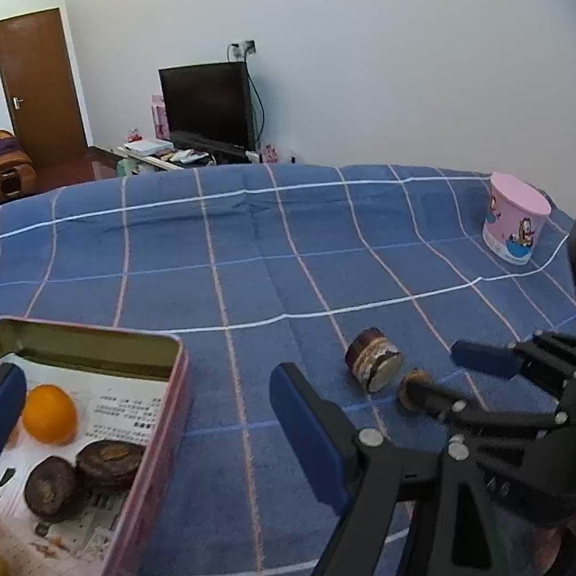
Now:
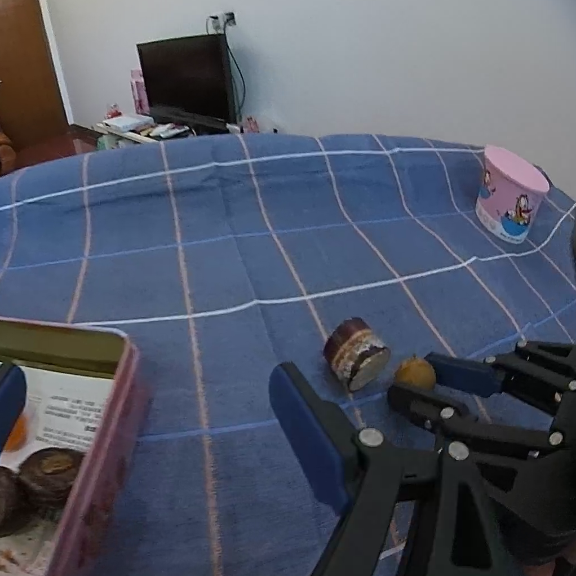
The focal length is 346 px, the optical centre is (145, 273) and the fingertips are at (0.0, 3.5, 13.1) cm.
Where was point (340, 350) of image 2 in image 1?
[360, 355]
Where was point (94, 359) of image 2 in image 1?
[141, 363]
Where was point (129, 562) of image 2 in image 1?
[176, 544]
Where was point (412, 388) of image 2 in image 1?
[426, 385]
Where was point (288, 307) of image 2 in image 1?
[313, 321]
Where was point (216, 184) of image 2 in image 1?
[246, 209]
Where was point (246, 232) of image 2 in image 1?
[274, 254]
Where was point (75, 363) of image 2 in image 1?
[122, 367]
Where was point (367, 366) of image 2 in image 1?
[383, 369]
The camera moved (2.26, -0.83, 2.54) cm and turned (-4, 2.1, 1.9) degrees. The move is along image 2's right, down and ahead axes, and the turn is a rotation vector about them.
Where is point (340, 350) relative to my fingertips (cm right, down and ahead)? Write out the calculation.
Match in image 1: (360, 355)
Lens distortion: too large to triangulate
Depth by eye ≈ 16.8 cm
Right of the camera ≈ 10.9 cm
Down from the camera ≈ 4.3 cm
Offset = (right, down, depth) - fingertips = (10.9, 4.3, 16.8) - (0.0, 3.5, 13.1) = (10.9, 0.8, 3.7) cm
Is that point where the fingertips would close? no
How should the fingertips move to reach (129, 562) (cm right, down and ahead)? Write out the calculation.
Match in image 1: (176, 544)
Lens distortion: too large to triangulate
Depth by eye ≈ 11.8 cm
Right of the camera ≈ -0.8 cm
Down from the camera ≈ 13.4 cm
Offset = (right, down, depth) - fingertips = (-0.8, 13.4, 11.8) - (0.0, 3.5, 13.1) = (-0.8, 9.9, -1.3) cm
Is that point where the fingertips would close? no
